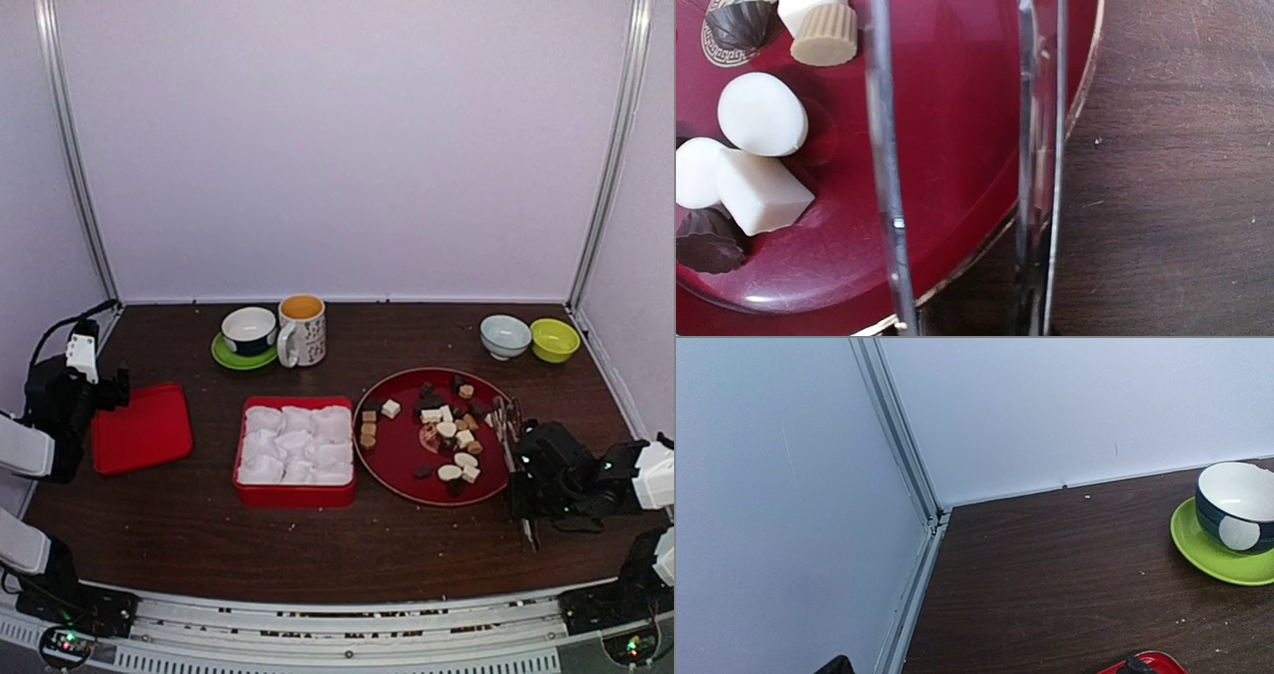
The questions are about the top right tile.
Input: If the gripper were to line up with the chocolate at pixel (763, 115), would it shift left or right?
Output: left
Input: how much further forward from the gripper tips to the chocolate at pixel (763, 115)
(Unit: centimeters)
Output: 3.1
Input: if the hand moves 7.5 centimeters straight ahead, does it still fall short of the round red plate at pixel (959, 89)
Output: No.
